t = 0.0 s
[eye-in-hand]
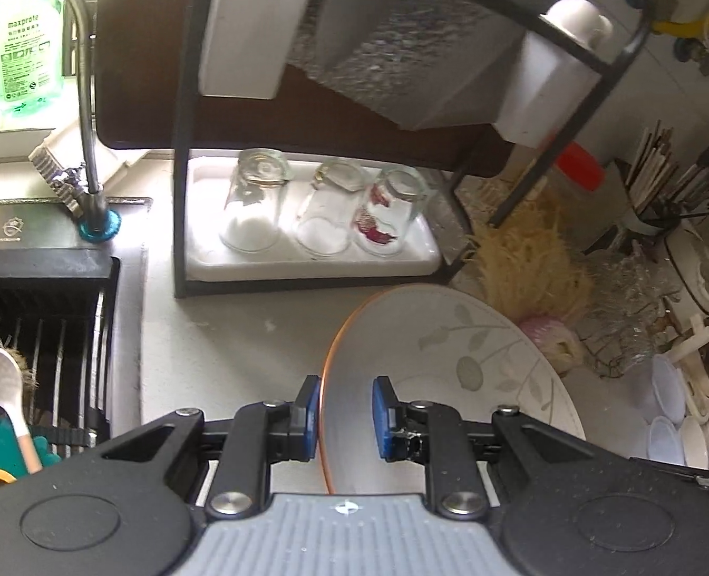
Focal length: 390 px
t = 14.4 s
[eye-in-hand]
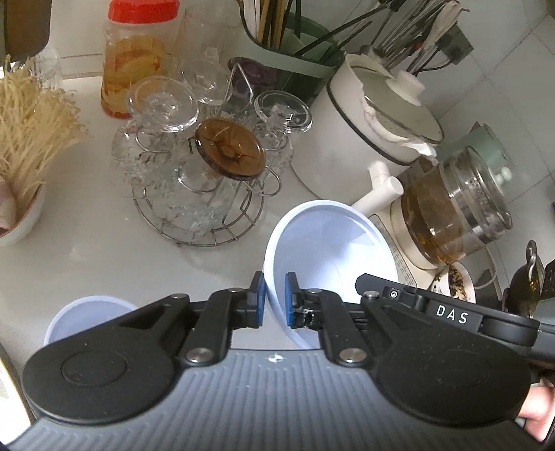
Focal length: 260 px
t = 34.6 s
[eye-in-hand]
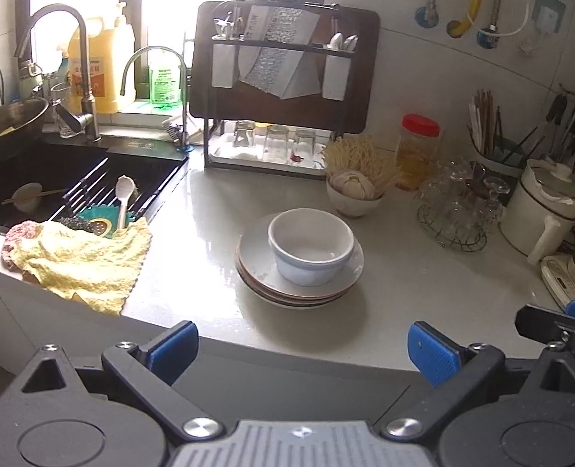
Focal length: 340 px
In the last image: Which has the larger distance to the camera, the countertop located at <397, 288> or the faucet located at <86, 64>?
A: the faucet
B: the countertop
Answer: A
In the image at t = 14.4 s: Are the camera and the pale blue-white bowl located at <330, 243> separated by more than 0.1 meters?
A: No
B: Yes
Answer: B
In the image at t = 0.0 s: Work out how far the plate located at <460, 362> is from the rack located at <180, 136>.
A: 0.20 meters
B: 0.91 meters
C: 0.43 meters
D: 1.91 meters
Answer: A
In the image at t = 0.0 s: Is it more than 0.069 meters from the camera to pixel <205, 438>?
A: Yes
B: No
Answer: A
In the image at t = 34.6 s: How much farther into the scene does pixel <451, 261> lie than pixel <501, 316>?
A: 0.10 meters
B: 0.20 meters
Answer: A
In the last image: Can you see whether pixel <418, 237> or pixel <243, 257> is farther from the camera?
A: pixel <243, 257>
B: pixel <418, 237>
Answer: B
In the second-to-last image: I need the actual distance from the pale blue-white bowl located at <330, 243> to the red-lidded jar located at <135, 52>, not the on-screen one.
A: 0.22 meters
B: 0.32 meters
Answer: B
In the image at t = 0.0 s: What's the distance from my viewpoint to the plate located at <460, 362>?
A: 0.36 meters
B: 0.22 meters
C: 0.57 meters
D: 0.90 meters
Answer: B
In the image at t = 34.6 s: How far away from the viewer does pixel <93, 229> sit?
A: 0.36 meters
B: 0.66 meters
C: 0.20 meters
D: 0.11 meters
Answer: B
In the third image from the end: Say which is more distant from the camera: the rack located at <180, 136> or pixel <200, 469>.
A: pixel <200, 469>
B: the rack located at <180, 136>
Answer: B
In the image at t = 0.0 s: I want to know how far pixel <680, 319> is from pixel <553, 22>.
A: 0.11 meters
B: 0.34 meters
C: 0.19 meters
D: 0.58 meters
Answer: D
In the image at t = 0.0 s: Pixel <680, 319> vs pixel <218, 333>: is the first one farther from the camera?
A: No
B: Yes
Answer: B
